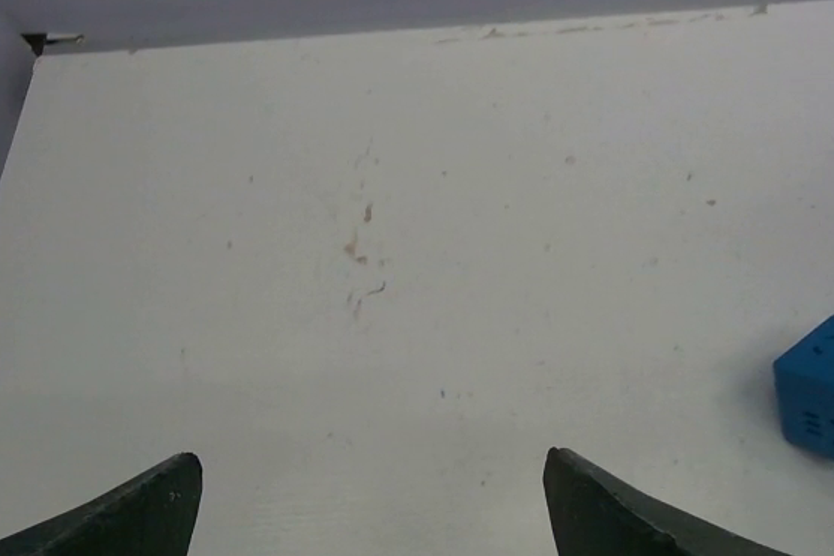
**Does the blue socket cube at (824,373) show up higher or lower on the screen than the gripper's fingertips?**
The blue socket cube at (824,373) is higher in the photo.

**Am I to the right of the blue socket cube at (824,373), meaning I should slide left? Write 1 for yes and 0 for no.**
0

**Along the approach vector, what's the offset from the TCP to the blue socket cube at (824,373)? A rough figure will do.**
Still 12 centimetres.

